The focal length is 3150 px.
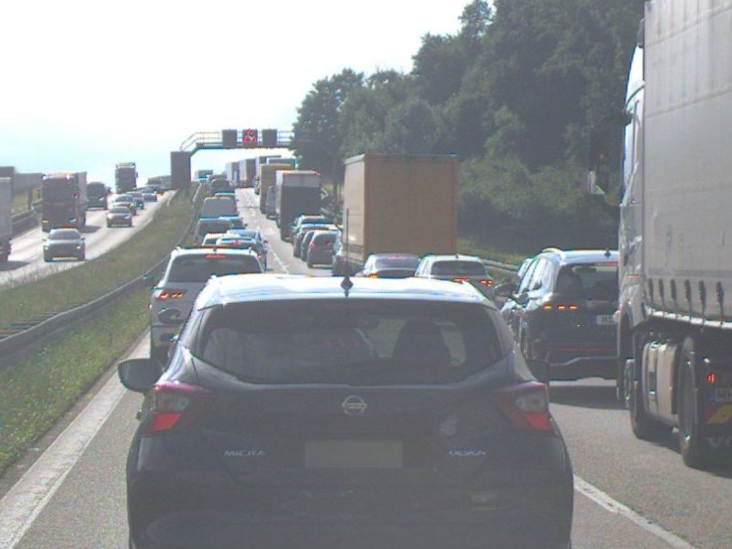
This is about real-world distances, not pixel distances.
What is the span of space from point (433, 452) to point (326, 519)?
1.58ft

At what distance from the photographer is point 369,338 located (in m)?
11.9

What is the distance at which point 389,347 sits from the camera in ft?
38.4

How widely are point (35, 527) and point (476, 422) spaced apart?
6.66m

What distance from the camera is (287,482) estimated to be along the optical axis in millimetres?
11721

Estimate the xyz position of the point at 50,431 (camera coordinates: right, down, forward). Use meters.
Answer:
(-2.51, 1.24, 25.06)

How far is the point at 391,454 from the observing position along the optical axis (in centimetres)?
1169

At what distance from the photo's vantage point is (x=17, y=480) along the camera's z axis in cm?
2135

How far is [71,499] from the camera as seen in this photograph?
20089 millimetres

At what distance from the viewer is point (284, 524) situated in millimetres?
11605

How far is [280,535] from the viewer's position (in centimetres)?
1163

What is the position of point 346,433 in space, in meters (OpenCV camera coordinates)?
(-0.07, 0.58, 11.62)

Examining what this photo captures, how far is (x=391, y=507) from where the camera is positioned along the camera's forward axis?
11634 millimetres

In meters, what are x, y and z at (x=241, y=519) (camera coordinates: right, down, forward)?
(-0.46, 0.90, 11.66)
